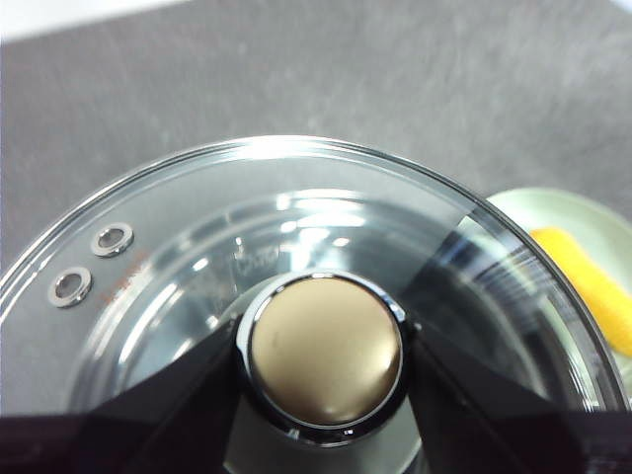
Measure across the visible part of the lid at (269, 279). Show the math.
Physical size ≈ 21.0 cm
Opposite edges: (10, 270), (572, 290)
Size in the image = sqrt((572 - 10)^2 + (290 - 270)^2) = 562 px
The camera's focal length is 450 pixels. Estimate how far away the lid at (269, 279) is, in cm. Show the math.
Depth = focal length * physical size / size in the image = 450 * 21.0 / 562 = 16.8 cm
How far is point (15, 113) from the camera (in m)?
0.47
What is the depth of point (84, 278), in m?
0.17
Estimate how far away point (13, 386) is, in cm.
15.4
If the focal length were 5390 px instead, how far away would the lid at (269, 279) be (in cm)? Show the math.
Depth = focal length * physical size / size in the image = 5390 * 21.0 / 562 = 201.4 cm
